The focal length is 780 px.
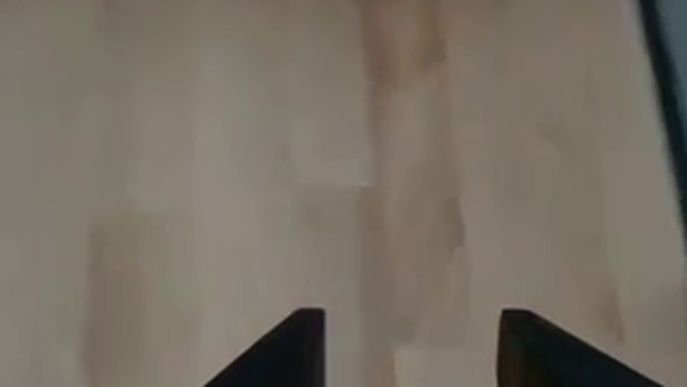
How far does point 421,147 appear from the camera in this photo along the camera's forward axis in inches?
16.35

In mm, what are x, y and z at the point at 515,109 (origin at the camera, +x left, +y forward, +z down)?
(-99, 447, -48)

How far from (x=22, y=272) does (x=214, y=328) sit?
8.4cm

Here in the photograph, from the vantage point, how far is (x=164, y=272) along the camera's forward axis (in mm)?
345

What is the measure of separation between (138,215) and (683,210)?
32.2 cm

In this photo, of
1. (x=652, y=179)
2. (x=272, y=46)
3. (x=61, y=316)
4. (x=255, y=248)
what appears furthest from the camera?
(x=652, y=179)

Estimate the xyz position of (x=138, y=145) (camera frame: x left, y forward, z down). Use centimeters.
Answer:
(9.4, 36.0, -2.2)

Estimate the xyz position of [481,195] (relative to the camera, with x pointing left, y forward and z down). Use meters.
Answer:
(-0.074, 0.419, 0.001)

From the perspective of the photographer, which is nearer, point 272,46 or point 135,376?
point 135,376

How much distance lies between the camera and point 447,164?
41.8cm

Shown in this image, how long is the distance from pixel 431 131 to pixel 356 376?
13.9cm

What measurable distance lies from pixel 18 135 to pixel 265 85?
119 mm

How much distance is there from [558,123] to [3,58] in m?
0.298

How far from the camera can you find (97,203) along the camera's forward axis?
0.345 meters

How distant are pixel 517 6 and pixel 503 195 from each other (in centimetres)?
12.6

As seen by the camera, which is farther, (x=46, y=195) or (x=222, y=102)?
(x=222, y=102)

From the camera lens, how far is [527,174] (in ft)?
1.428

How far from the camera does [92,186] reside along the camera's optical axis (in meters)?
0.346

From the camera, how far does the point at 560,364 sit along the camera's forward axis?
86 mm

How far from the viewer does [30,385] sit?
31.1 cm

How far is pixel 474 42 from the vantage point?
452mm

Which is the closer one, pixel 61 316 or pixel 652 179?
pixel 61 316

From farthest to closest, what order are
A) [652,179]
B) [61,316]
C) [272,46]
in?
[652,179] → [272,46] → [61,316]
